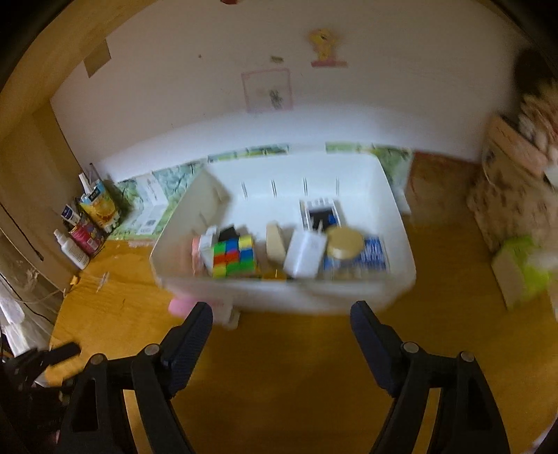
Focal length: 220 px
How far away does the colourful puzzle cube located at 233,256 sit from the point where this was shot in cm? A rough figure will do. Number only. 26
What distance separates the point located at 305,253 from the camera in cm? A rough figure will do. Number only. 24
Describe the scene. A white bin holding a colourful puzzle cube and other small items sits on a wooden surface. A pink and white object lies in front of it, and pens and other items stand on the left by a pale wall. Black gripper fingers reach in from the bottom of the view.
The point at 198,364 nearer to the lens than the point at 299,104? Yes
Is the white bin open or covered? It is open at the top.
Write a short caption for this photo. A gripper faces a white bin of small assorted items on a wooden surface.
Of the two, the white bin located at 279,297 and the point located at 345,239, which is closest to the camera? white bin
